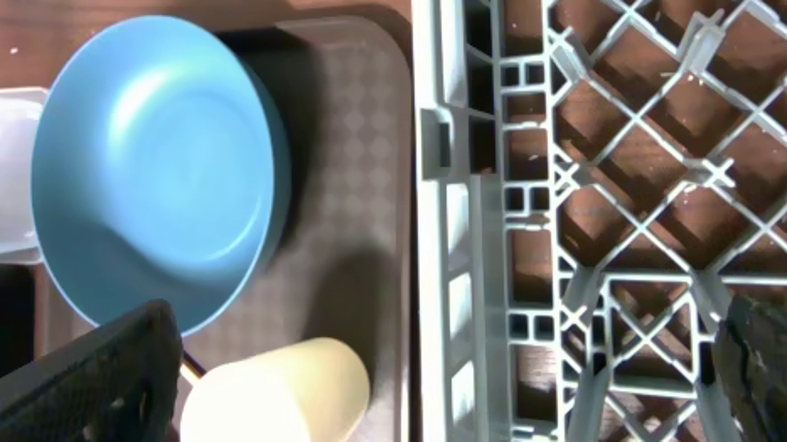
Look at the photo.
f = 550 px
lens-to-dish at 159,164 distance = 393 mm
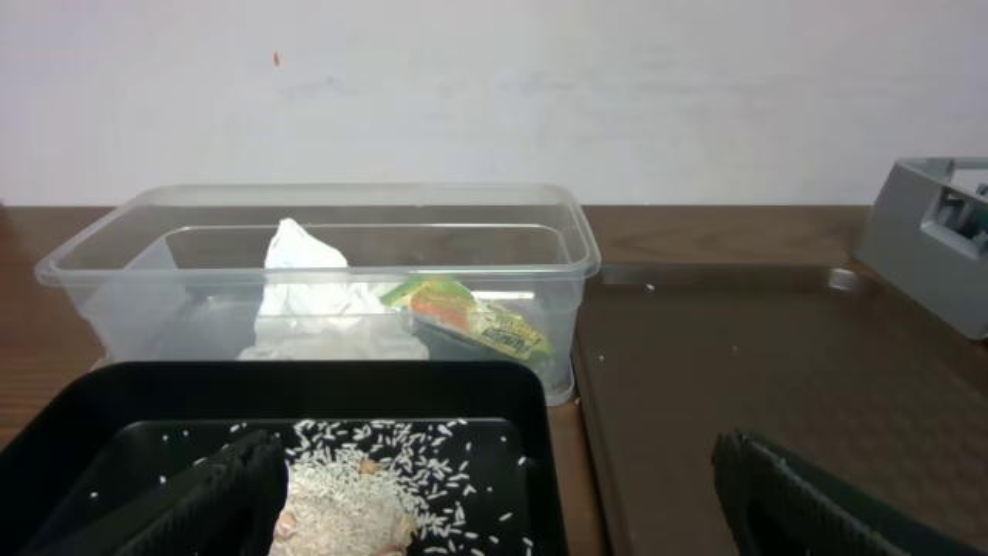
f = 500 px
lens-to-yellow-green-orange snack wrapper at 470,315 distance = 301 mm
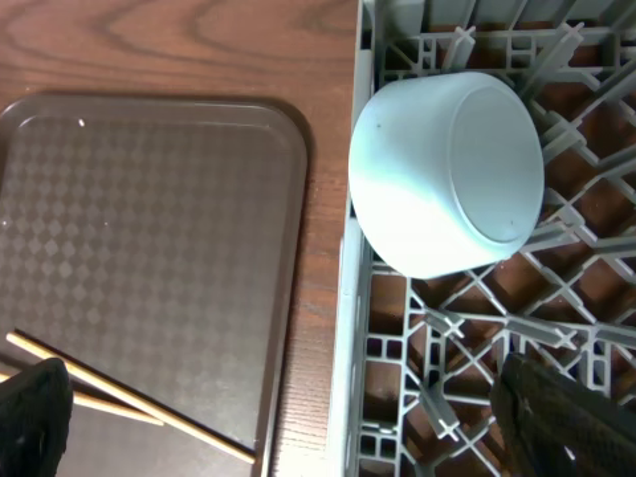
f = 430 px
lens-to-light blue bowl at 448,174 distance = 203 mm
